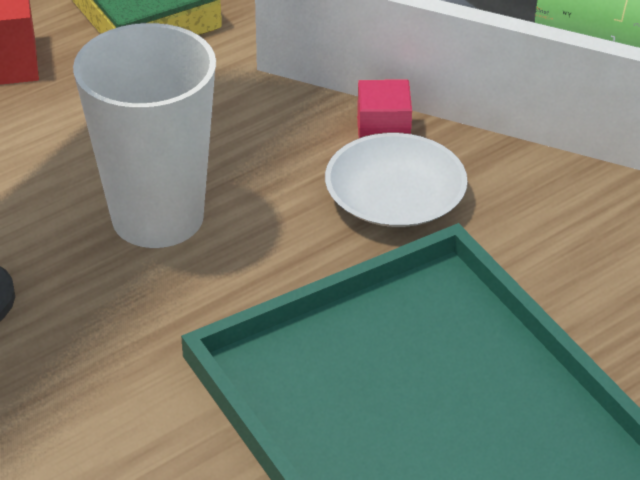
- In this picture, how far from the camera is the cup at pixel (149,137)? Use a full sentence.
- Looking through the camera, the cup at pixel (149,137) is about 779 mm away.
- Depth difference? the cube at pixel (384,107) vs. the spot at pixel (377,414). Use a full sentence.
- The difference in camera distance, the cube at pixel (384,107) minus the spot at pixel (377,414), is 137 mm.
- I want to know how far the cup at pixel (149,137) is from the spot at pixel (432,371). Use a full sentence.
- Measured point to point, the cup at pixel (149,137) and the spot at pixel (432,371) are 186 mm apart.
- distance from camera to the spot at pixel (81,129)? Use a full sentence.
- The spot at pixel (81,129) appears at a camera distance of 920 mm.
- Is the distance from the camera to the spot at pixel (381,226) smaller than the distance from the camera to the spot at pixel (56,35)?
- Yes.
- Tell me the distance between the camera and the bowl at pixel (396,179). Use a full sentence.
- Relative to the camera, the bowl at pixel (396,179) sits at a depth of 881 mm.
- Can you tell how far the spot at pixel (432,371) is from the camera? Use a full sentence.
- The z-distance from the camera to the spot at pixel (432,371) is 772 mm.
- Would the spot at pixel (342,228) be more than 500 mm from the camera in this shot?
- Yes.
